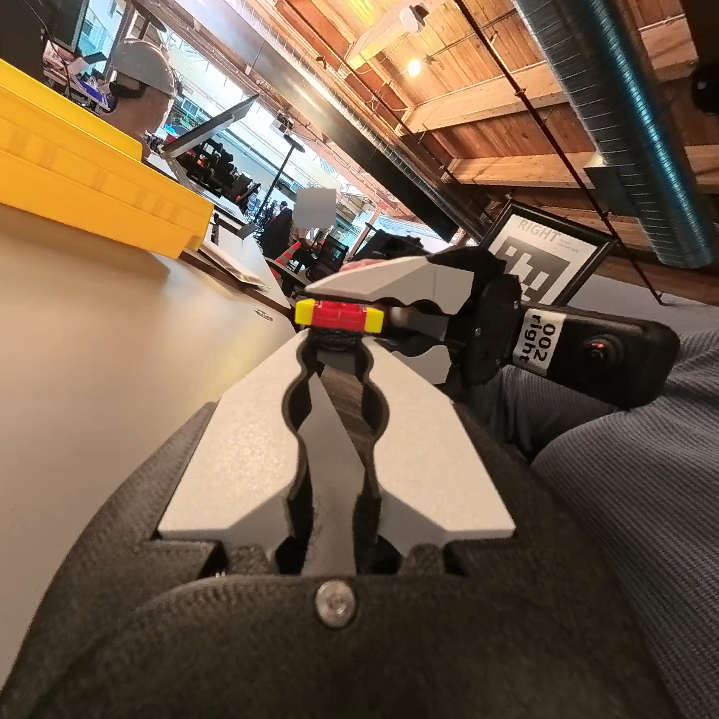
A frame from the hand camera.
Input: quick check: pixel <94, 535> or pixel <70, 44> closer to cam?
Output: Pixel <94, 535>
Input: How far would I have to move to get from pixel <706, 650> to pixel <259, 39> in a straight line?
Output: 670.6 cm
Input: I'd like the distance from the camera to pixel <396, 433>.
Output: 8.6 cm
